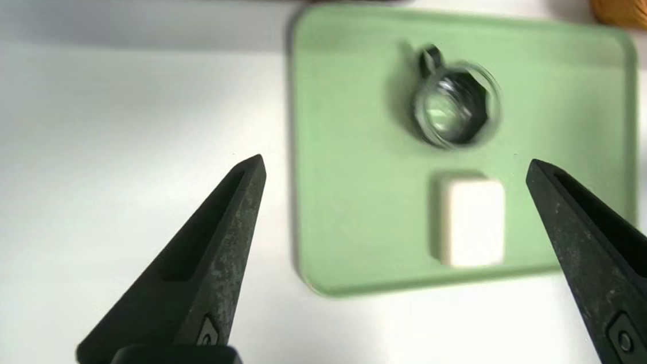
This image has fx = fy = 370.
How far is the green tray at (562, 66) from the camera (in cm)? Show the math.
True size ~ 27.1 cm
Opposite edges: (464, 15), (464, 281)
Size in the image = 281 - 15 = 266 px
Depth = focal length * true size / size in the image = 370 * 27.1 / 266 = 37.7 cm
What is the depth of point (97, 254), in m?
0.304
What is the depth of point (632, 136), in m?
0.431
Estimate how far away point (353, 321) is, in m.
0.357
